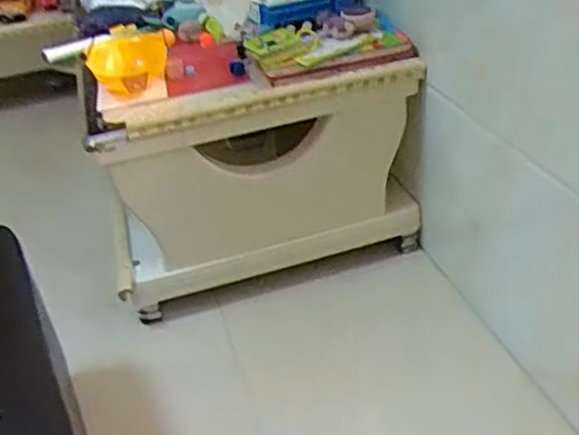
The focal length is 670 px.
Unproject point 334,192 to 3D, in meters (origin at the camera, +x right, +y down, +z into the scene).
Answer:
(0.094, -0.052, 1.378)

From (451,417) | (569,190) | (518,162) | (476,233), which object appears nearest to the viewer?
(569,190)

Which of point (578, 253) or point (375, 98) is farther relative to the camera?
point (375, 98)

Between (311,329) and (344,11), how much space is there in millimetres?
664

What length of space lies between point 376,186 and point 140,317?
0.549m

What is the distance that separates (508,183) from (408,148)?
28.7cm

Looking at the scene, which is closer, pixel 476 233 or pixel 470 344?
pixel 476 233

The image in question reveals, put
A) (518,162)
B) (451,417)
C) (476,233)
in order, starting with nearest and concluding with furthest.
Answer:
(518,162) → (476,233) → (451,417)

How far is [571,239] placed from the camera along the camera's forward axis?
98.1 cm

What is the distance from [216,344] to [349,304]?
299 millimetres

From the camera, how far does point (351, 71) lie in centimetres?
122.9

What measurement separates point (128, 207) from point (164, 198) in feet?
0.298

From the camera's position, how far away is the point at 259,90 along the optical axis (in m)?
1.190

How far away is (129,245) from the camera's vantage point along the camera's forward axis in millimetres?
1356

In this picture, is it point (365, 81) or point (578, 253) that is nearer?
point (578, 253)

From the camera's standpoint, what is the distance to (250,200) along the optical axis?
1372mm

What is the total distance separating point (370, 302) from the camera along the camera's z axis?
4.769 feet

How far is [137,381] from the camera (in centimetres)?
132.6

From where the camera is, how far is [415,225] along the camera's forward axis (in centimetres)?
145.9

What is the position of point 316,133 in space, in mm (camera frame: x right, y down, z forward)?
(53, -163, 1297)

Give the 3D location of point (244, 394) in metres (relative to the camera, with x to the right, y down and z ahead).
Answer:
(-0.087, 0.342, 1.281)

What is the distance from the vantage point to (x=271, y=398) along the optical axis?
130.3cm

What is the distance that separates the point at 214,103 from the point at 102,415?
636mm
